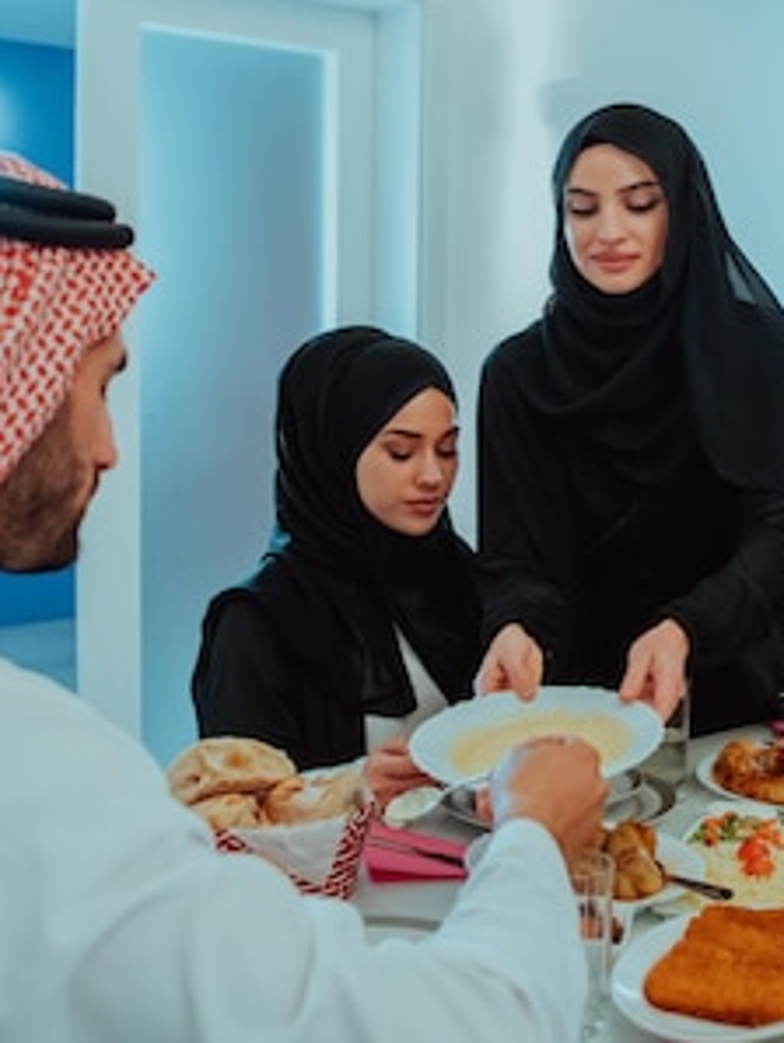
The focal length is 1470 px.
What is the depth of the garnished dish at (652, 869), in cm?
160.4
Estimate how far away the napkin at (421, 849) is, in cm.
166.9
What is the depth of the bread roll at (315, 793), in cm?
146.3
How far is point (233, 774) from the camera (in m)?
1.501
